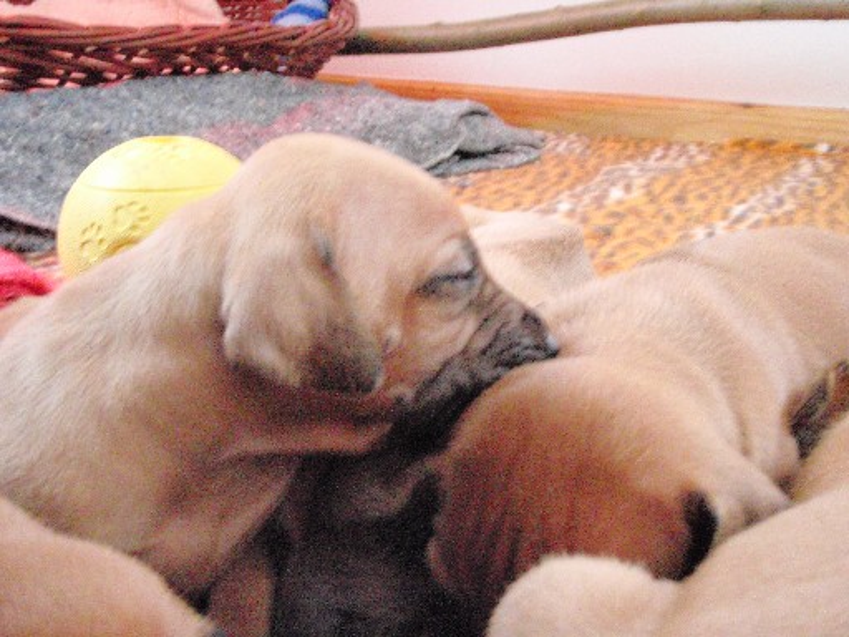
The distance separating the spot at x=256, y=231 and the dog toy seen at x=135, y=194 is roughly 15.4 centimetres.
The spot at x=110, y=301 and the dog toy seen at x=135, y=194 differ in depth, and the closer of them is the spot at x=110, y=301.
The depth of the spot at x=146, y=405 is 52.7 centimetres.
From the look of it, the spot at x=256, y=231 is 50.6 centimetres from the camera.
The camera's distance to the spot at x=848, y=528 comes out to 45.9 centimetres.
